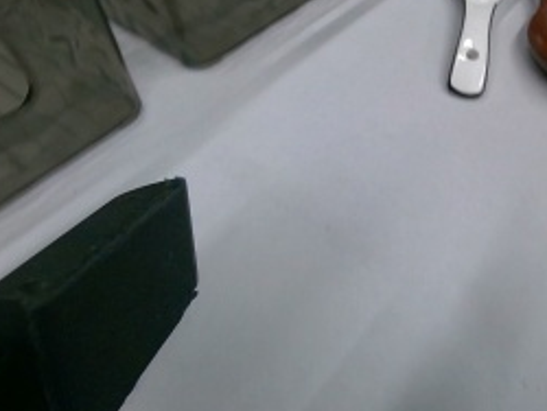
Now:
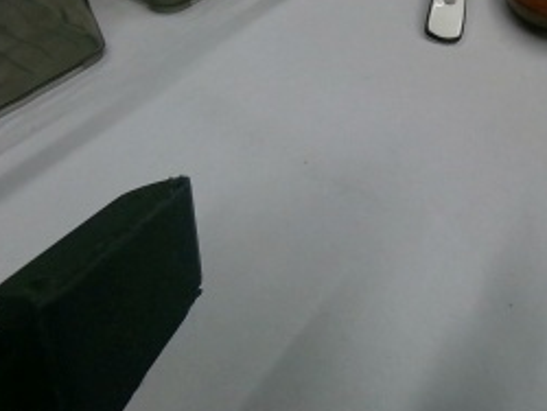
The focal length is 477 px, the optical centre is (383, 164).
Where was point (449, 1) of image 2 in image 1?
[472, 55]
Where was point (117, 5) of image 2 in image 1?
[152, 61]
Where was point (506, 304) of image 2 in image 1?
[521, 383]
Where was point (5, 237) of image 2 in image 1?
hidden
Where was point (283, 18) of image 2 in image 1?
[309, 73]
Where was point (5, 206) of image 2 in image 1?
hidden
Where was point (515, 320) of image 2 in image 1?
[529, 400]
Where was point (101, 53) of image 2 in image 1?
[138, 112]
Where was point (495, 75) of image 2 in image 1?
[517, 132]
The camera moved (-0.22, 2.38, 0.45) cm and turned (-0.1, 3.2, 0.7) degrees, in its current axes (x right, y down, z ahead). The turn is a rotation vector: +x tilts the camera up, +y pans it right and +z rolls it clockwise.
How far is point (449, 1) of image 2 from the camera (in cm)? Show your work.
Match in image 1: (472, 55)
Lens distortion: small
Without the rotation = (472, 55) rotated by (0.1, -3.2, -0.7) degrees = (443, 54)
Disparity in y = 54 - 1 = 53 px
Pixels from centre = 54 - 164 = -110 px
Depth = (focal length * move down - pixels from centre * move ahead) / disparity = (477 * 2.38 - (-110) * 0.45) / 53 = (1135.26 - (-49.5)) / 53 = 1184.76 / 53 = 22.4 cm
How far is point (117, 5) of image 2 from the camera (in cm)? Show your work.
Match in image 1: (152, 61)
Lens distortion: small
Without the rotation = (152, 61) rotated by (0.1, -3.2, -0.7) degrees = (117, 60)
Disparity in y = 60 - 5 = 55 px
Pixels from centre = 60 - 164 = -104 px
Depth = (focal length * move down - pixels from centre * move ahead) / disparity = (477 * 2.38 - (-104) * 0.45) / 55 = (1135.26 - (-46.8)) / 55 = 1182.06 / 55 = 21.5 cm
